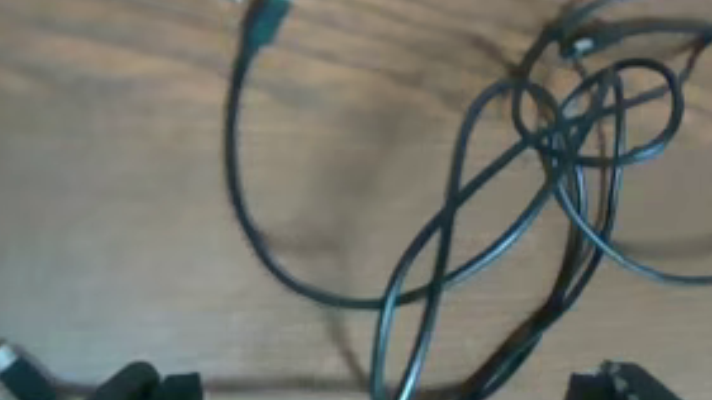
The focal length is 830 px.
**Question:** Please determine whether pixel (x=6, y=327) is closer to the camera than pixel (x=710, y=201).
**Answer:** yes

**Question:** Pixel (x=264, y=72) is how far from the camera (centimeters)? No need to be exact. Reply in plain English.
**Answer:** 33 cm or so.

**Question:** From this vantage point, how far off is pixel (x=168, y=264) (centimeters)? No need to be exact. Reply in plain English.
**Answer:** It's 31 cm away.

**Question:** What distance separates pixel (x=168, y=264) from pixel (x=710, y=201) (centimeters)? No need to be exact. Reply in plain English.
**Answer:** Close to 30 cm.

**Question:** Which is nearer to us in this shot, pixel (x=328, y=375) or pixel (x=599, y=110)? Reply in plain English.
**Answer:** Pixel (x=328, y=375), by the look of it.

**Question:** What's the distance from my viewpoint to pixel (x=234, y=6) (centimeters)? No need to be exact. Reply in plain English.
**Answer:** Close to 32 cm.

